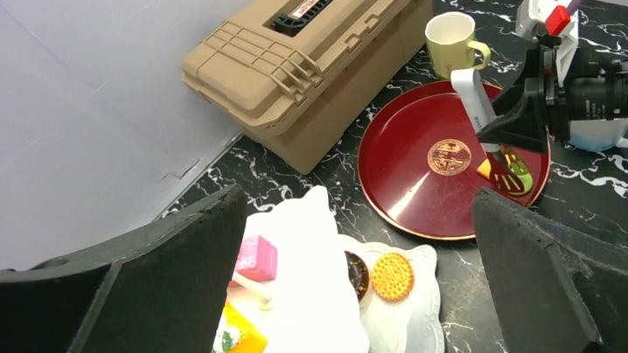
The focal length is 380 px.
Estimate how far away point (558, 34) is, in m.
0.315
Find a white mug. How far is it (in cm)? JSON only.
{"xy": [598, 134], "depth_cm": 53.0}
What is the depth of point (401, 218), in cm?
58.3
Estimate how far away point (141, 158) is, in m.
0.682
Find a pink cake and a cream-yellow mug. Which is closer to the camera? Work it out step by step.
Pink cake: pixel (255, 265), depth ≈ 29.3 cm
Cream-yellow mug: pixel (449, 29), depth ≈ 64.3 cm
Compare the depths: 29.3 < 64.3
Closer: pink cake
